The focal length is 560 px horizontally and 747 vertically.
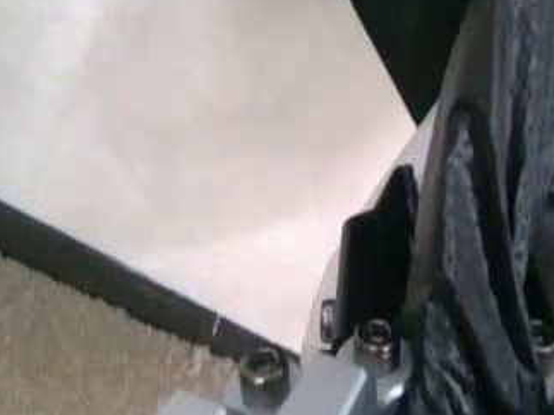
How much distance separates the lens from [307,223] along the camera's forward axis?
0.49 m

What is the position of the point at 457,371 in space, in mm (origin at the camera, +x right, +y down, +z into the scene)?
(29, 20, 87)

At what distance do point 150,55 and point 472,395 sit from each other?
331mm

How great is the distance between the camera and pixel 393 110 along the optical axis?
1.296 feet

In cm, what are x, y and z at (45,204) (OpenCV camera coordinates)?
(-19.0, -0.2, 50.4)

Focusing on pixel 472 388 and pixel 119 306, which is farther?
pixel 119 306

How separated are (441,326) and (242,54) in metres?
0.30

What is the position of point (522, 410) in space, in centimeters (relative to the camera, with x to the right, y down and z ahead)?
(3.9, 2.4, 8.2)

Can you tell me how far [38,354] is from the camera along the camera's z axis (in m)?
0.53

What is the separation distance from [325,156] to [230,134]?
7.2 cm

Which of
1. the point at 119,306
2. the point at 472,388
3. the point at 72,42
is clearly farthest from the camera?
the point at 119,306

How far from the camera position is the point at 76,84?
40.5cm

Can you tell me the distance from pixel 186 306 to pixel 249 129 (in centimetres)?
22.7

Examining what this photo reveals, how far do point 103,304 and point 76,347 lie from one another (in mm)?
43

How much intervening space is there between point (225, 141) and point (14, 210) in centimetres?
20.1

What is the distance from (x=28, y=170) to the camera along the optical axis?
47.2 cm

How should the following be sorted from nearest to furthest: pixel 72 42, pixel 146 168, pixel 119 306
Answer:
pixel 72 42, pixel 146 168, pixel 119 306

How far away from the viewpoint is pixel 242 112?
40.8cm

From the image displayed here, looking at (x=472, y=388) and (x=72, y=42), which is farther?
(x=72, y=42)

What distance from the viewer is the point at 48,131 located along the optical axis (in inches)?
17.25

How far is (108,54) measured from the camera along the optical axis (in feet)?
1.25

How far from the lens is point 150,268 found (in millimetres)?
562
